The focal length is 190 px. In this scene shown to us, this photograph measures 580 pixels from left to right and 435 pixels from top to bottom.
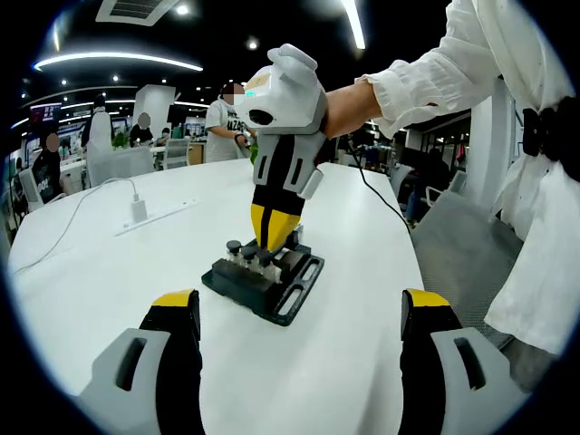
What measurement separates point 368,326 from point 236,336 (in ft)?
0.517

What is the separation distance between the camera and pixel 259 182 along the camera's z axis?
0.198 m

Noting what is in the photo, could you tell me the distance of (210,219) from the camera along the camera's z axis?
0.424 m

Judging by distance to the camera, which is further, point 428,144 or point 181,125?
point 428,144

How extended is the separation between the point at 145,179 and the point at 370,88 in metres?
0.966

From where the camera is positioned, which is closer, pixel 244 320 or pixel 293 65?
pixel 293 65

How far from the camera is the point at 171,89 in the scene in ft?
13.679

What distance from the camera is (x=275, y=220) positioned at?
19.3 cm

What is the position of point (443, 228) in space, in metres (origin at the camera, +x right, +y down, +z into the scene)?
(0.331, 0.039, 0.338)

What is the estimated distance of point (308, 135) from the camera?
175 mm

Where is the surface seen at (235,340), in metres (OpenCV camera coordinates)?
(-0.065, 0.137, 0.162)

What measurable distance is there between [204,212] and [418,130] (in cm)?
682.5

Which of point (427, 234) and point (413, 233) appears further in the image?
point (413, 233)

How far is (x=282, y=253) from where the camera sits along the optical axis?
0.967 feet

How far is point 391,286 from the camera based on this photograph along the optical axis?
270mm

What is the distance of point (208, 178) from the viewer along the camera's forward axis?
0.825 metres

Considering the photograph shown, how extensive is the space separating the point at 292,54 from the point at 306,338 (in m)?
0.279

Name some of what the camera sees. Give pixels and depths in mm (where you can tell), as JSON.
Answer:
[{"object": "table", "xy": [91, 263]}, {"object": "vise", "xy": [294, 290], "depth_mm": 251}]
